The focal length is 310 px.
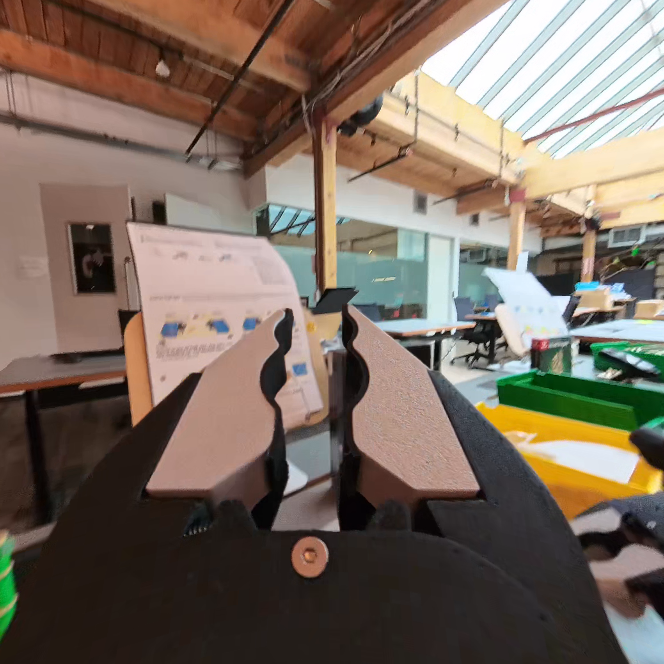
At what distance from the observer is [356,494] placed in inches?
20.70

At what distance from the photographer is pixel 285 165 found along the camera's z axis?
4556 mm

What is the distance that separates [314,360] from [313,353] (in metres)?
0.014

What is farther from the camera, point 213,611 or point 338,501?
point 338,501

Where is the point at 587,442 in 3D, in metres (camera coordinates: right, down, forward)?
(0.472, 0.206, 0.598)

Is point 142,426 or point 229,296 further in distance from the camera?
point 229,296

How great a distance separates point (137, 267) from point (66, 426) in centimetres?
308.0

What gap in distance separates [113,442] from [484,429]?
2.952m

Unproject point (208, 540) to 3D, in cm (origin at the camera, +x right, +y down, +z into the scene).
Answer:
(-2.1, 3.5, 5.1)

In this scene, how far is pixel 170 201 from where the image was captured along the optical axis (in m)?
3.863

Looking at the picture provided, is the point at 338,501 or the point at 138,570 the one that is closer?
the point at 138,570

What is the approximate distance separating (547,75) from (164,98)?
17.907ft

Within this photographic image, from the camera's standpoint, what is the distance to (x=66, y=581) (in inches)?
1.91

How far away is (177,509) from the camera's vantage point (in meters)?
0.059

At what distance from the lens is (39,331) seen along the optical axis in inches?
135.39

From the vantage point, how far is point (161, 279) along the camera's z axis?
19.90 inches

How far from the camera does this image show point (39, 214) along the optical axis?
337.4 cm

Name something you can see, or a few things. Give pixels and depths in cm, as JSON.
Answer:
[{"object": "yellow bin", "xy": [549, 465], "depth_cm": 48.4}, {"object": "instruction board", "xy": [221, 328], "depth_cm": 53.2}]
